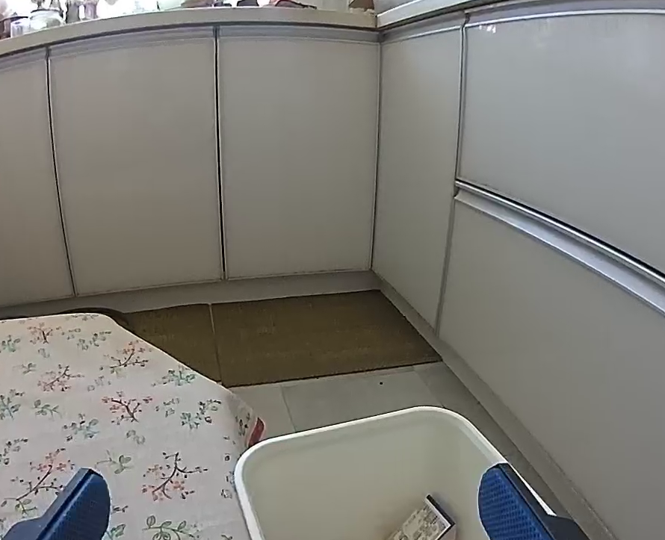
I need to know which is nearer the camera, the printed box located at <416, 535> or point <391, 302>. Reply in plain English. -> The printed box located at <416, 535>, it seems.
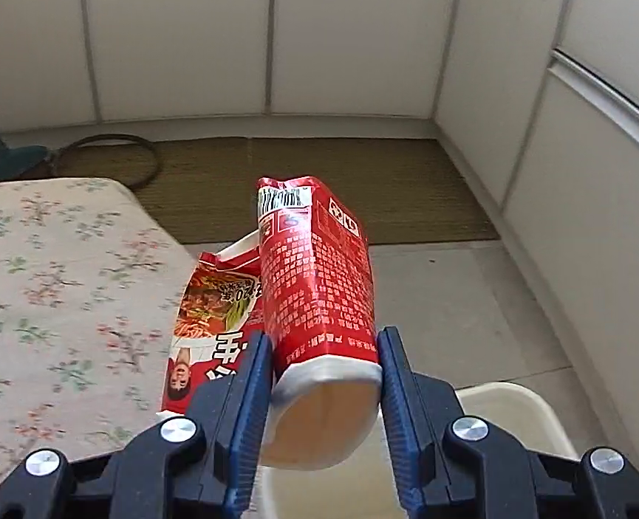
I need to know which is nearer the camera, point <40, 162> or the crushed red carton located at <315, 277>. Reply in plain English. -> The crushed red carton located at <315, 277>, it seems.
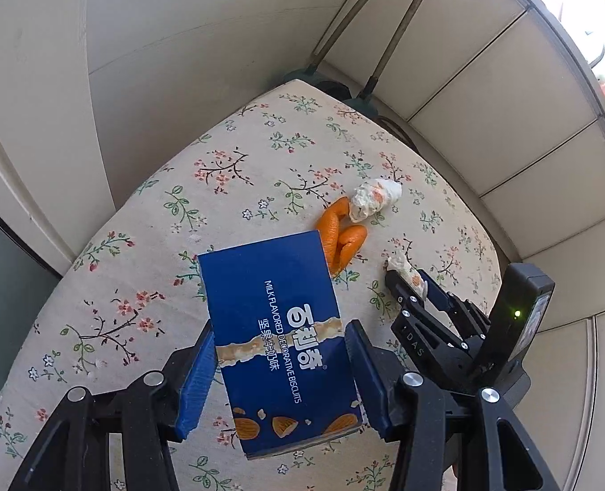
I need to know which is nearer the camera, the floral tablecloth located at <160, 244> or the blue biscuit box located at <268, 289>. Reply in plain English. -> The blue biscuit box, it seems.
